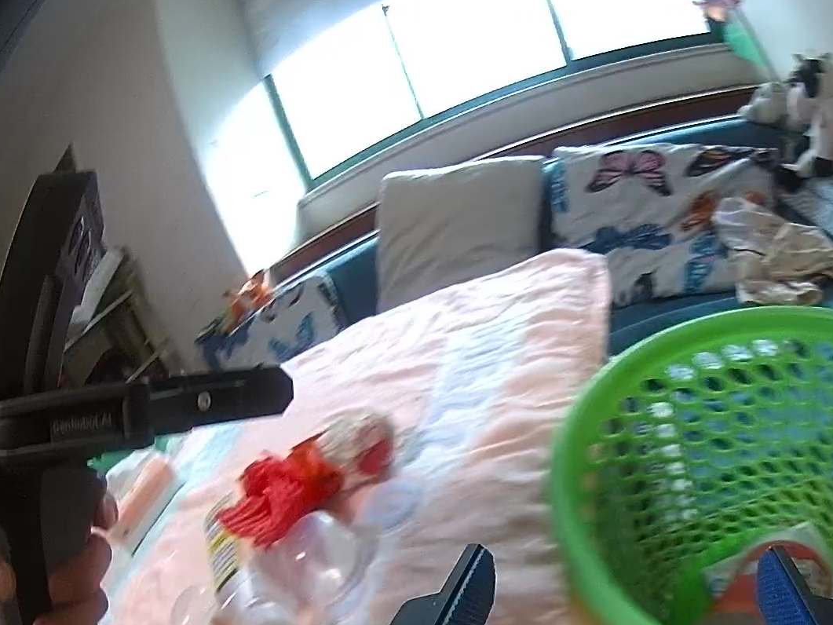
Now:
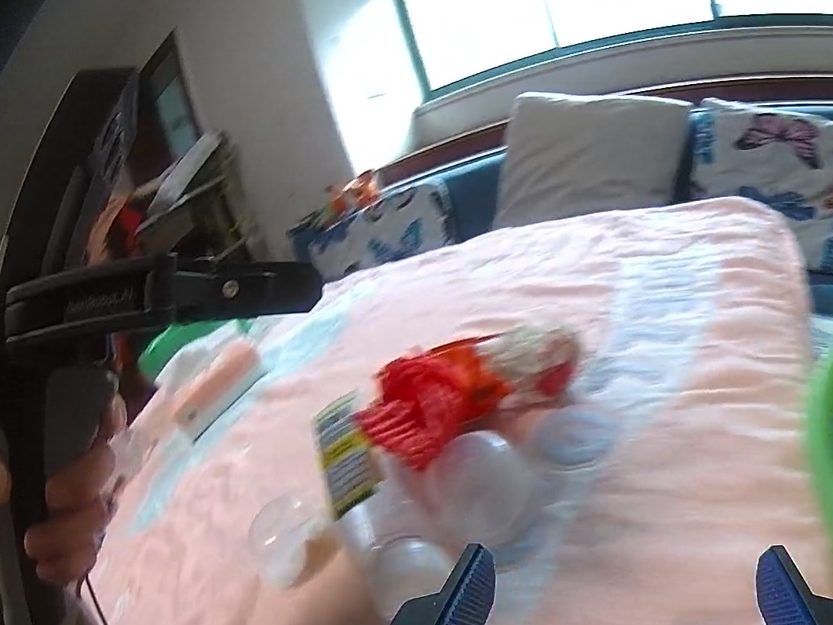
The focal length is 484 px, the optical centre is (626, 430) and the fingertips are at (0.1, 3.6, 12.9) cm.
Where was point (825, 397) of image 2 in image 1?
[570, 433]
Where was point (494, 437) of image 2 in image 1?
[324, 516]
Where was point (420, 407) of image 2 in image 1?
[268, 500]
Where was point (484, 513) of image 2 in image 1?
[325, 580]
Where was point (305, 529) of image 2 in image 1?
[211, 610]
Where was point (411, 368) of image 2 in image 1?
[263, 469]
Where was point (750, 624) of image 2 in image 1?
out of view
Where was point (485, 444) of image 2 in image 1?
[319, 523]
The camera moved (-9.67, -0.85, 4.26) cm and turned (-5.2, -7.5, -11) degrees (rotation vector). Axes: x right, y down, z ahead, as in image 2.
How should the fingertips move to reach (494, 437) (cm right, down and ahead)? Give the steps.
In image 1: (324, 516)
Lens distortion: too large to triangulate
Depth ≈ 25.3 cm
Right of the camera ≈ -7.1 cm
Down from the camera ≈ 0.4 cm
From the fingertips = (right, down, depth) − fingertips = (-7.1, 0.4, 25.3) − (0.1, 3.6, 12.9) = (-7.2, -3.2, 12.4) cm
Between the fingers? no
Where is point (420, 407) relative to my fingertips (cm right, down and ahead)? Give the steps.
In image 1: (268, 500)
Lens distortion: too large to triangulate
Depth ≈ 25.1 cm
Right of the camera ≈ -11.5 cm
Down from the camera ≈ -1.3 cm
From the fingertips = (right, down, depth) − fingertips = (-11.5, -1.3, 25.1) − (0.1, 3.6, 12.9) = (-11.6, -4.9, 12.2) cm
Between the fingers? no
